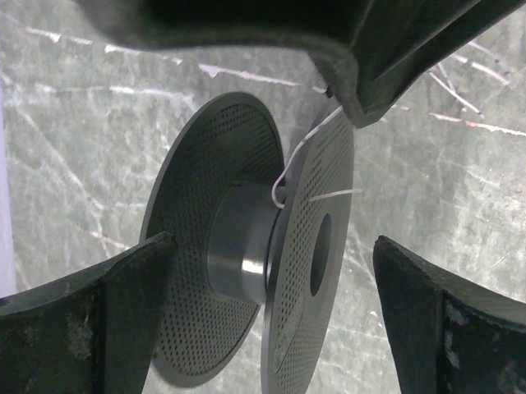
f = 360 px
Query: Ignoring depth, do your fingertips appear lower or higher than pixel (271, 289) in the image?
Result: higher
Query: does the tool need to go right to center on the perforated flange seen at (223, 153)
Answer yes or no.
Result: no
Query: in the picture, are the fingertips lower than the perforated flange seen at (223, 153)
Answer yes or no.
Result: yes
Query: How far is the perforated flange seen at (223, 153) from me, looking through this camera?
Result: approx. 21.2 cm
